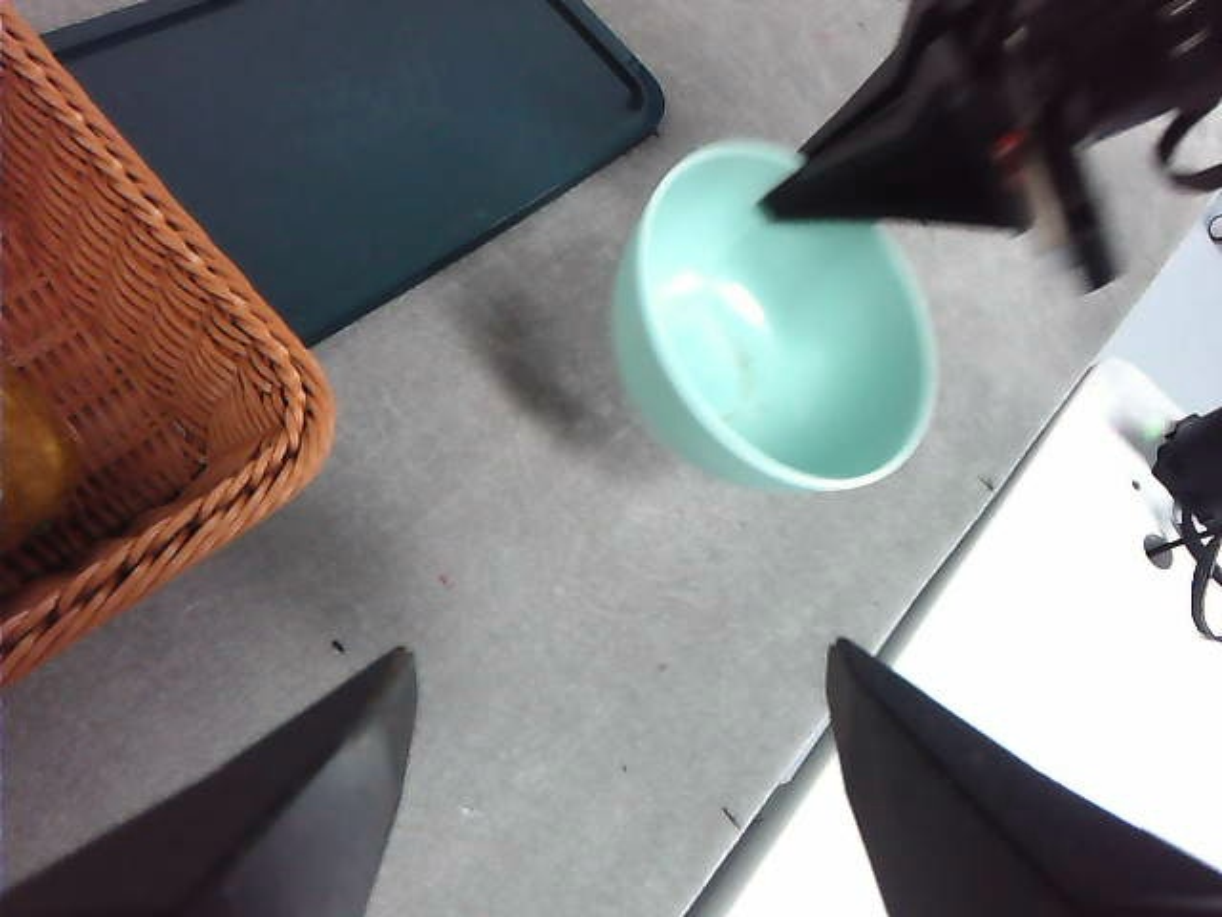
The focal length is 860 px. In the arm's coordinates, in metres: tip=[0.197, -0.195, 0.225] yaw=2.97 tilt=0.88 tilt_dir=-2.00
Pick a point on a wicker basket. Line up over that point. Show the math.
Wicker basket: at (193, 400)
Spot straight below the gripper: (450, 814)
Offset right in the picture ≈ -0.102 m
Offset up in the picture ≈ 0.123 m
Picture right, in the arm's axes = (cos(yaw), sin(yaw)) = (cos(2.97), sin(2.97)) = (-0.985, 0.171)
Picture up, in the arm's axes = (-sin(yaw), cos(yaw)) = (-0.171, -0.985)
Move = offset right * picture right + offset up * picture up = -0.102 * (-0.985, 0.171) + 0.123 * (-0.171, -0.985) = (0.079, -0.139) m
New position = tip + move = (0.197, -0.195) + (0.079, -0.139) = (0.276, -0.334) m
Length of the move = sqrt(0.079^2 + (-0.139)^2) = 0.160 m
Lined up before the move (within 0.02 m)? 0.160 >= 0.02, so no
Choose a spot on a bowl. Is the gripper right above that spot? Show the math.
Bowl: at (778, 354)
Spot straight below the gripper: (450, 814)
Offset right in the picture ≈ 0.111 m
Offset up in the picture ≈ 0.174 m
Picture right, in the arm's axes = (cos(yaw), sin(yaw)) = (cos(2.97), sin(2.97)) = (-0.985, 0.171)
Picture up, in the arm's axes = (-sin(yaw), cos(yaw)) = (-0.171, -0.985)
Move = offset right * picture right + offset up * picture up = 0.111 * (-0.985, 0.171) + 0.174 * (-0.171, -0.985) = (-0.139, -0.152) m
New position = tip + move = (0.197, -0.195) + (-0.139, -0.152) = (0.058, -0.347) m
Length of the move = sqrt((-0.139)^2 + (-0.152)^2) = 0.206 m
Lined up (within 0.02 m)? 0.206 >= 0.02, so no
